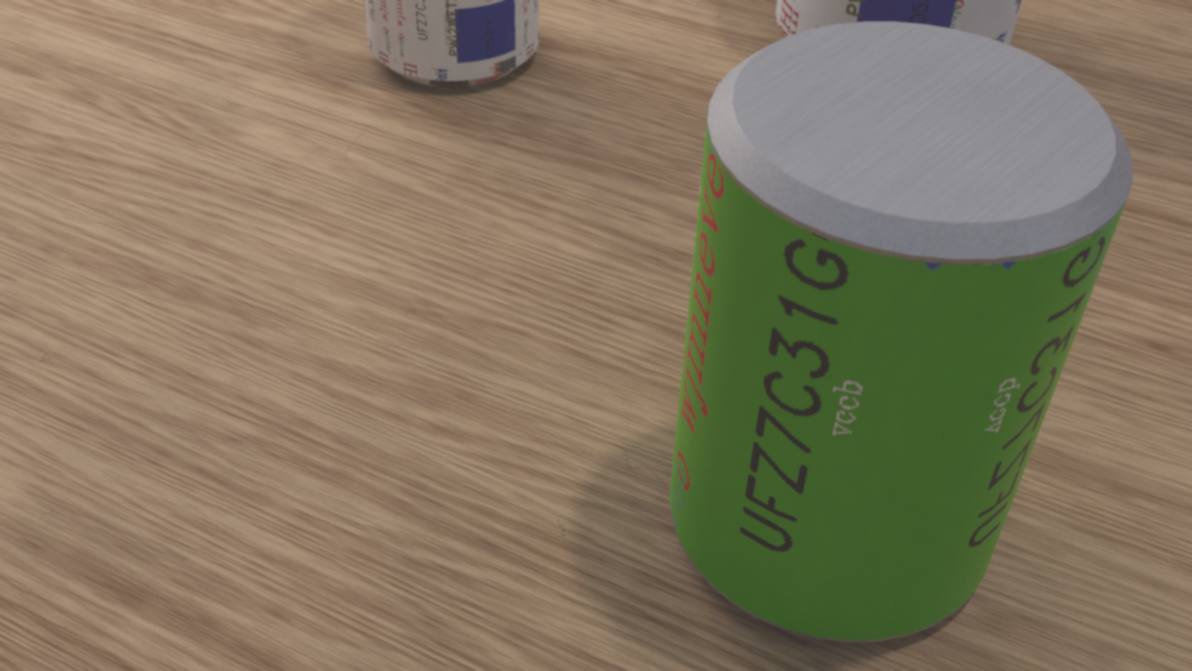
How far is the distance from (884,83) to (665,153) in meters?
0.183

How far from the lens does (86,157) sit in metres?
0.394

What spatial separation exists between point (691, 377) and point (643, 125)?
18.5 cm

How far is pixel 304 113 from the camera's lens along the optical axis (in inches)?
16.40

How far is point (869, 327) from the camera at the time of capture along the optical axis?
204 mm

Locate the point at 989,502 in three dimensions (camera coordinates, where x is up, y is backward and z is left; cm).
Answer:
(-3.2, -24.1, -7.6)

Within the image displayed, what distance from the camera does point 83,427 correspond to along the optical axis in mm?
306

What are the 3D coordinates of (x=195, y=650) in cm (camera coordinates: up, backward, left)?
(-6.6, -25.9, 8.4)

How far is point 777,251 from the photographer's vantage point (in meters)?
0.206

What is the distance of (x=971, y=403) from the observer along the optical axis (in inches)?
8.46

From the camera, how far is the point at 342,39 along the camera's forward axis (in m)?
0.455

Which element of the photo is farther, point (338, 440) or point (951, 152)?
point (338, 440)

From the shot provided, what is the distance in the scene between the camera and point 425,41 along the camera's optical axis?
1.359ft

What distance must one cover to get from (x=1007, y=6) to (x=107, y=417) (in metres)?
0.317

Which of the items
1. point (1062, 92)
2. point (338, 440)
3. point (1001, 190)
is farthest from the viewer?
point (338, 440)

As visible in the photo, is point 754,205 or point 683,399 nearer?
point 754,205

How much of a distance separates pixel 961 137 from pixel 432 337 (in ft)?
0.545

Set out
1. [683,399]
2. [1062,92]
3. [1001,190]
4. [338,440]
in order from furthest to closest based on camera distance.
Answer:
[338,440], [683,399], [1062,92], [1001,190]

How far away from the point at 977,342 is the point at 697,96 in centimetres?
24.4

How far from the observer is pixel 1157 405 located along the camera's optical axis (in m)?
0.322

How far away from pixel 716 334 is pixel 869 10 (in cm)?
22.8

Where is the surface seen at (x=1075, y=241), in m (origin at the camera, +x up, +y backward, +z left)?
(0.015, -0.197, -0.076)
